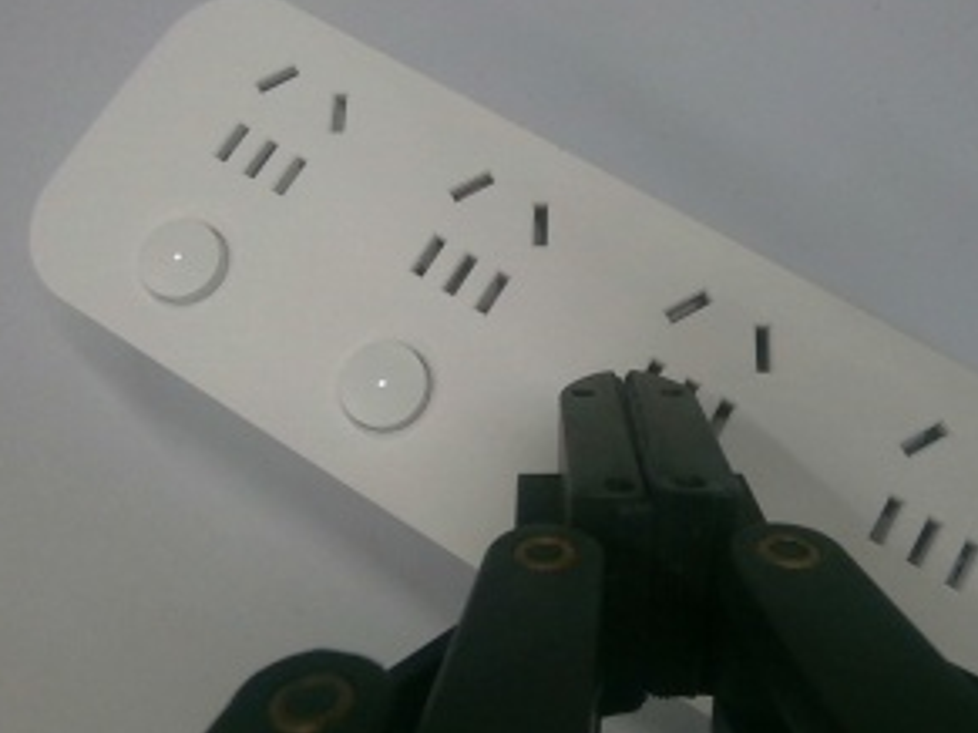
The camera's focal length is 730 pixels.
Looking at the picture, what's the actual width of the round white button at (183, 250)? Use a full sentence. To fit around the round white button at (183, 250), the fingers should spread 15 mm.
